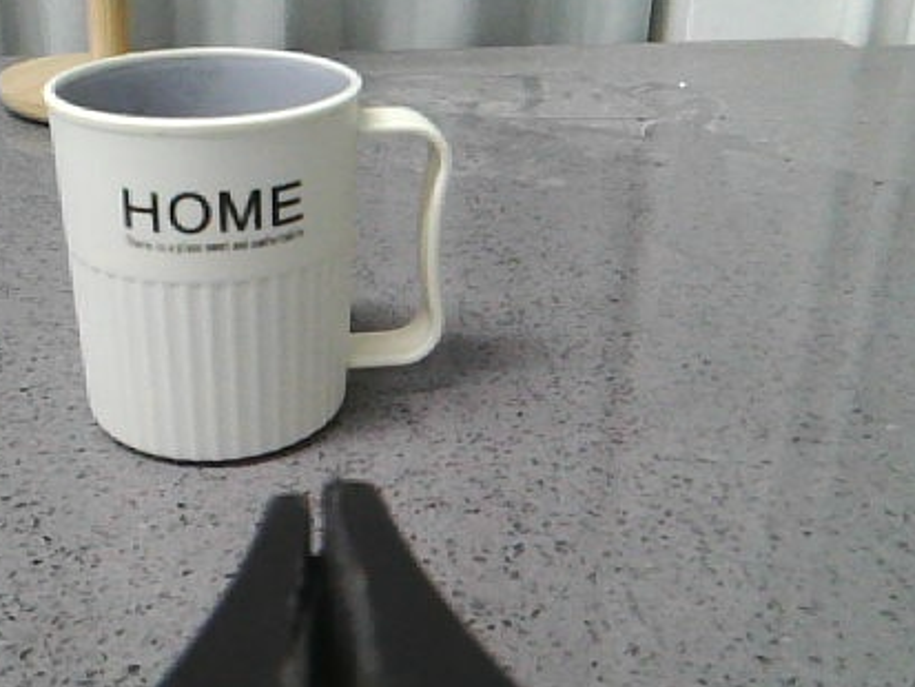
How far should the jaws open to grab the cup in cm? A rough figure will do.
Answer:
10 cm
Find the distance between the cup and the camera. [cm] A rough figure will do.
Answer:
27 cm
